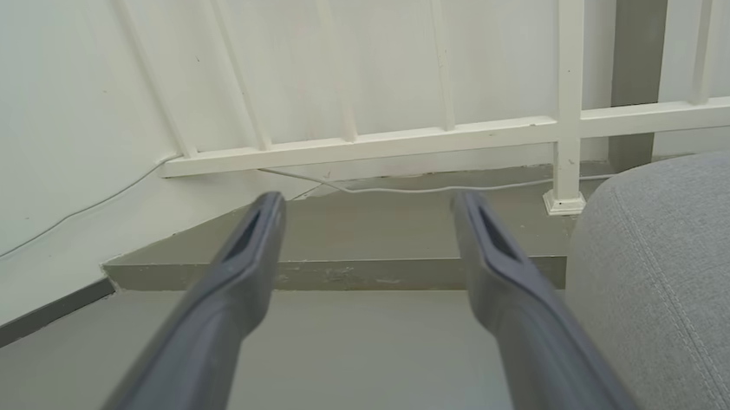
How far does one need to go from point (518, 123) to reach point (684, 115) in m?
0.244

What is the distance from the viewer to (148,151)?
89.8 cm

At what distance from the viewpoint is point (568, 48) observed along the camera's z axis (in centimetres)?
64.6

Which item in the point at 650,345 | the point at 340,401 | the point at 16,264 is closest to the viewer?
the point at 650,345

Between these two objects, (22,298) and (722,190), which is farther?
(22,298)

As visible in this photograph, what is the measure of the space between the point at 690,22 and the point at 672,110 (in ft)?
0.737

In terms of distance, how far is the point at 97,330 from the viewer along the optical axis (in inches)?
33.98

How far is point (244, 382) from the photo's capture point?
0.689 meters

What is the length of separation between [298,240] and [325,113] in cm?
34.5

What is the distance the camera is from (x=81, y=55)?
767mm

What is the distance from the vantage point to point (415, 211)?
0.885 m

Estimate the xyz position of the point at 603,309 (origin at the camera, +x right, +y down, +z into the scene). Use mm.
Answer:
(201, 87, 367)

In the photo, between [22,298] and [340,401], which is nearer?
[340,401]

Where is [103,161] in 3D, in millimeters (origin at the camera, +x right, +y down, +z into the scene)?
(-545, -89, 856)

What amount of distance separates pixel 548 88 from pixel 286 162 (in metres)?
0.577

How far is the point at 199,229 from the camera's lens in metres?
1.005

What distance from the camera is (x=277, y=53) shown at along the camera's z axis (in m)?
0.978

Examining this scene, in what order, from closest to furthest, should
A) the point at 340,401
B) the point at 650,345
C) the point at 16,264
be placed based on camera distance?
the point at 650,345 < the point at 340,401 < the point at 16,264

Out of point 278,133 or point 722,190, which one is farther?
point 278,133

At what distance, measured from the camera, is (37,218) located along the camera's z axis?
830mm

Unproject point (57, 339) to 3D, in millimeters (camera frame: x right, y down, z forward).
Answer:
(-635, 279, 864)

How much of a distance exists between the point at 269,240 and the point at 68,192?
0.953 m

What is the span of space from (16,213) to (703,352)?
104.9 cm
